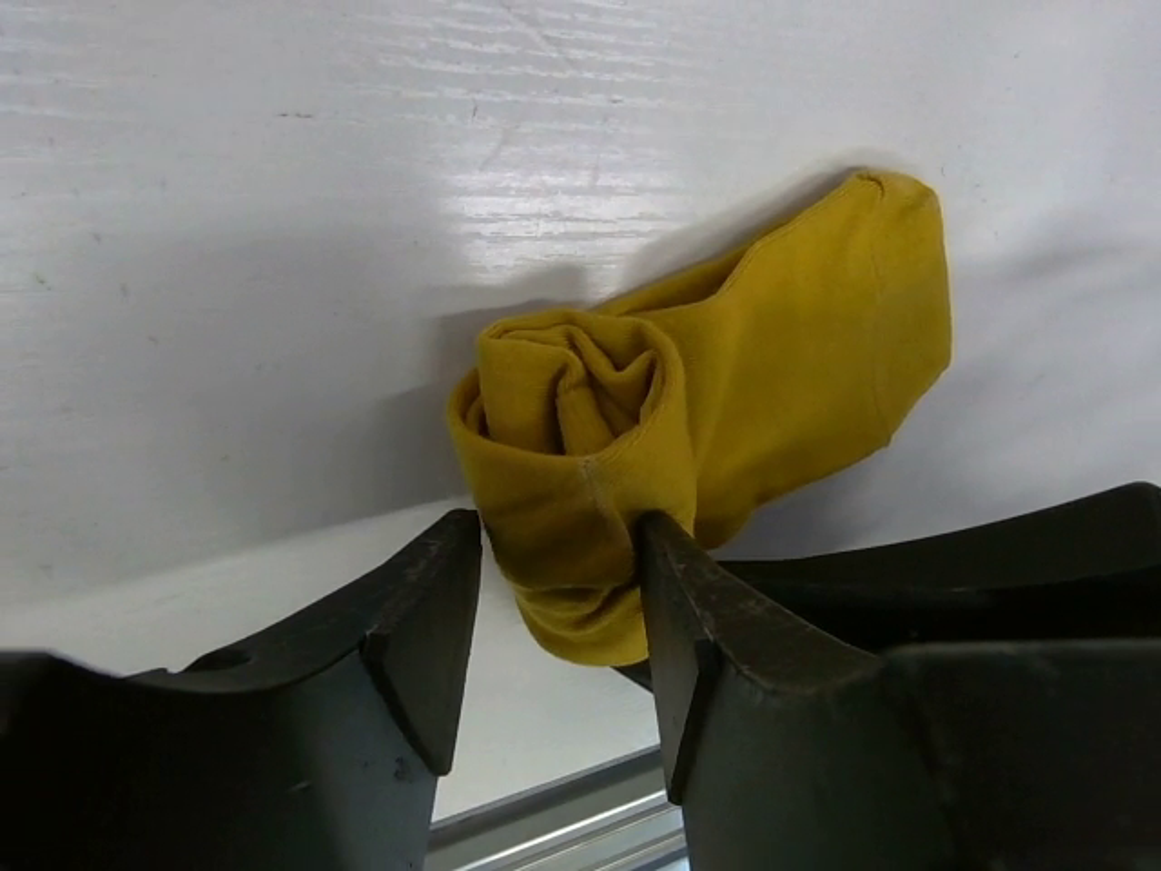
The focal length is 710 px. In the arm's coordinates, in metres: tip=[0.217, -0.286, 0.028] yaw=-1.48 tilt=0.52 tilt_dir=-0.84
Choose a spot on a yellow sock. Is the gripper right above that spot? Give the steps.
Yellow sock: at (603, 445)
Where the gripper would land: (557, 523)
Gap right in the image ≈ 0.008 m
Gap up in the image ≈ 0.020 m
Image right, in the arm's axes = (cos(yaw), sin(yaw)) = (cos(-1.48), sin(-1.48)) = (0.091, -0.996)
Image up, in the arm's axes = (-sin(yaw), cos(yaw)) = (0.996, 0.091)
Move = gap right · image right + gap up · image up = 0.008 · (0.091, -0.996) + 0.020 · (0.996, 0.091) = (0.021, -0.006) m
Goal = tip + move = (0.217, -0.286) + (0.021, -0.006) = (0.238, -0.292) m
Length of the move = √(0.021² + (-0.006)²) = 0.022 m
Lined up (within 0.02 m)? 0.022 ≥ 0.02, so no
